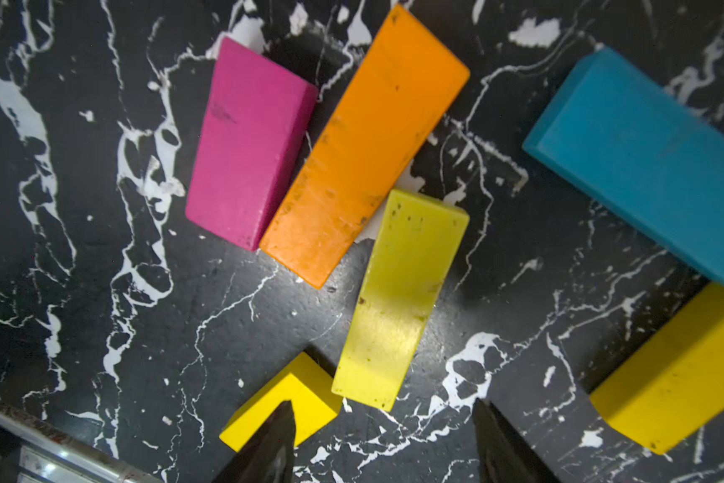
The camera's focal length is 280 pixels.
Prompt: You're trying to reach the pink block at pixel [260, 107]. Move left or right?
Response: left

Prompt: The orange block at pixel [411, 77]: offset from the fingertips, in the hand frame? (in centimeters)
Response: 0.6 to the right, 9.5 up, 3.7 forward

Prompt: gap between jaw tips and the yellow block at pixel [422, 229]? (in centimeters) Leave out the unit.
Response: 6.0

Prompt: For the gripper to line up with the pink block at pixel [260, 107], what vertical move in the gripper frame is needed? (in centimeters)
Response: 8.7 up

